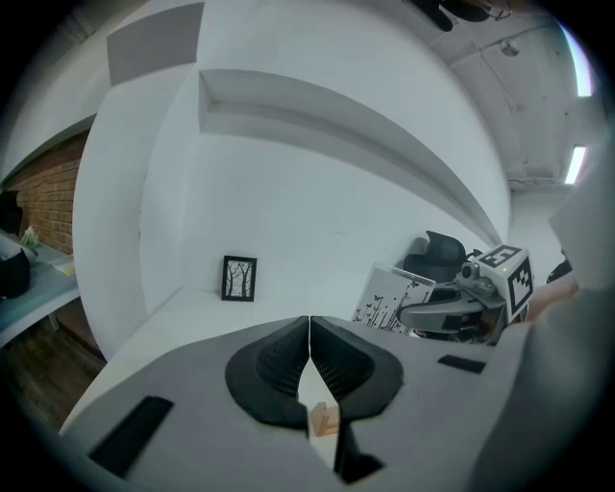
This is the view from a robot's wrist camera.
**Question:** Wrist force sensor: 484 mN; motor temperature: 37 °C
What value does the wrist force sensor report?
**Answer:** The wrist force sensor reports 484 mN.

**Question:** Depth reading at point (264, 119)?
**Answer:** around 41.7cm

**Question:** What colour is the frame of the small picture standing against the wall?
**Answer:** Black

**Question:** What's the range from the camera to the spot at (390, 300)?
**Answer:** around 16.1cm

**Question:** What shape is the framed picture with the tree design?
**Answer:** It is rectangular.

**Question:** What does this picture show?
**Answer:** A wide-angle view past a gripper's fingers shows a white room with a small framed picture, a white panel with a dark pattern, another gripper device with square markers on the right, and a brick wall on the left.

**Question:** How much distance lies between the spot at (390, 300) and point (361, 289), point to point?
**Answer:** around 51.5cm

